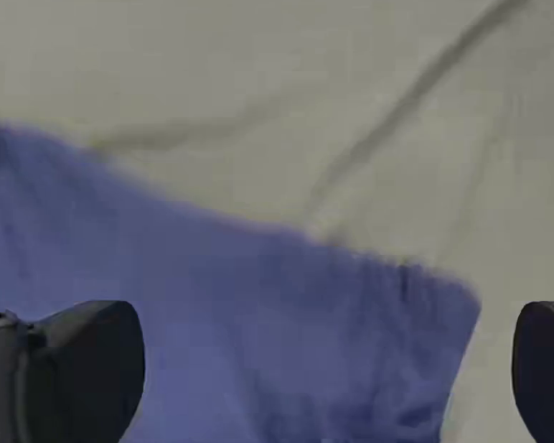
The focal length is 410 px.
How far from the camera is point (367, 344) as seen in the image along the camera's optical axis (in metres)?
0.274

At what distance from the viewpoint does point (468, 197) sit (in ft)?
0.993

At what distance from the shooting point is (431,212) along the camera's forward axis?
0.989ft

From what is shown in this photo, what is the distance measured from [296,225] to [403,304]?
0.321 ft

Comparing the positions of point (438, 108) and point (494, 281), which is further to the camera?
point (438, 108)

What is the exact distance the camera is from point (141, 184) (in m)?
0.333

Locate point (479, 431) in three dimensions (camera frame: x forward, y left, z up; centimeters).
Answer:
(23.6, -12.7, -15.0)

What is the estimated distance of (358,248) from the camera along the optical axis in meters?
0.297

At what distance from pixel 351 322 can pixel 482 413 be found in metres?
0.112

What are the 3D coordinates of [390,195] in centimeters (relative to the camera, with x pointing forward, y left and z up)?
(31.1, -8.8, 1.9)

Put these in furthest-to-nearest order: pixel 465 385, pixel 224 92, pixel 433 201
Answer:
pixel 224 92 > pixel 433 201 > pixel 465 385

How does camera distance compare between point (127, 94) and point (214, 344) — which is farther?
point (127, 94)

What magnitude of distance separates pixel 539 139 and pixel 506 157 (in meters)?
0.044

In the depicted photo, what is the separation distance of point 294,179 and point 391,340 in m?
0.143

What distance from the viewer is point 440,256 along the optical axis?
11.30 inches

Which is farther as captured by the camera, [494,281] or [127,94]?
[127,94]

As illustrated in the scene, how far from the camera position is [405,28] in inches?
15.08

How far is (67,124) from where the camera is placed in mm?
365

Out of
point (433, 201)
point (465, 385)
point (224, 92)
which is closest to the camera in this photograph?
point (465, 385)

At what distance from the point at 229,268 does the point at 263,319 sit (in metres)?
0.045

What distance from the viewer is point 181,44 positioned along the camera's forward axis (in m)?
0.397

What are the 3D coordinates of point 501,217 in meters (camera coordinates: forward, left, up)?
(0.293, -0.176, -0.004)

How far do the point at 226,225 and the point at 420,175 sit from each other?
0.521 feet
